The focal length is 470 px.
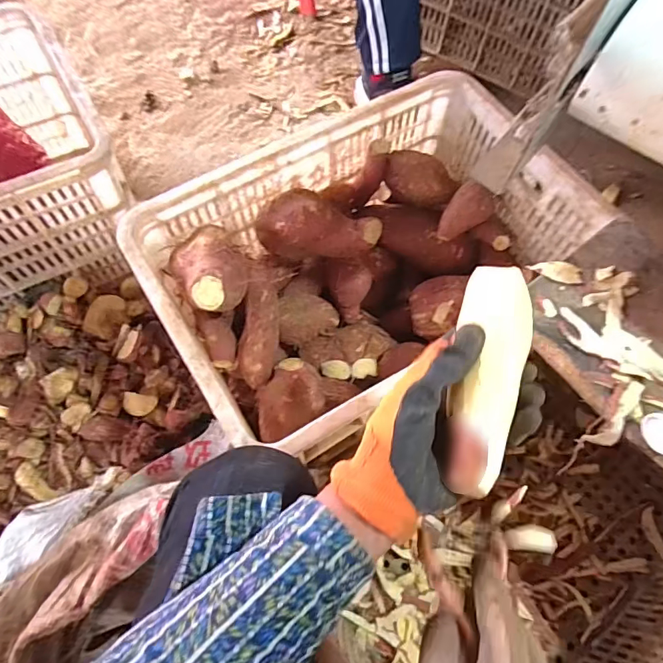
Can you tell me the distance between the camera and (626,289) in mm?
510

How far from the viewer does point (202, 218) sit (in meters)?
0.628

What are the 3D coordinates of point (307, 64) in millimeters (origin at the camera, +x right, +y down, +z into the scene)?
(-56, -617, 1076)

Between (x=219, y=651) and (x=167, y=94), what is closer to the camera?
(x=219, y=651)

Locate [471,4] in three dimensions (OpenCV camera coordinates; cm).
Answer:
(26.8, -62.6, 89.2)

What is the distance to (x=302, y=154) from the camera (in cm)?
63.7

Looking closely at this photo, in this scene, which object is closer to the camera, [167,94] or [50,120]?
[50,120]

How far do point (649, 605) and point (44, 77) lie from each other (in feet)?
4.088

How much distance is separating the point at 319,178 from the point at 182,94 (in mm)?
546

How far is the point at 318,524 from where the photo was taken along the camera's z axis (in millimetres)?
275

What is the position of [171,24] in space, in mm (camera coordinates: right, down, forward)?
(-390, -746, 1134)

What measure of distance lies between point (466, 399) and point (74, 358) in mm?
643

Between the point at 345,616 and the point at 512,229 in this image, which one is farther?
the point at 512,229

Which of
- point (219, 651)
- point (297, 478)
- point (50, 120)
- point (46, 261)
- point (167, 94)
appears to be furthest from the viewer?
point (167, 94)

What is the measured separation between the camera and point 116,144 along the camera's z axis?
966 mm

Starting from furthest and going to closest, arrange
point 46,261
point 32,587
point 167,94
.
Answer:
point 167,94, point 46,261, point 32,587

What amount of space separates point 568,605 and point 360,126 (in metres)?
0.717

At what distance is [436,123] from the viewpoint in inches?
28.87

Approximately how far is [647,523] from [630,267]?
40.0 cm

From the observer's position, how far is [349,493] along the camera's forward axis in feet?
0.911

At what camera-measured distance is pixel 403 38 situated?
2.805 ft

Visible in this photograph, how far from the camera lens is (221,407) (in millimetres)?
467

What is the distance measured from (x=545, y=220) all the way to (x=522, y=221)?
0.044m
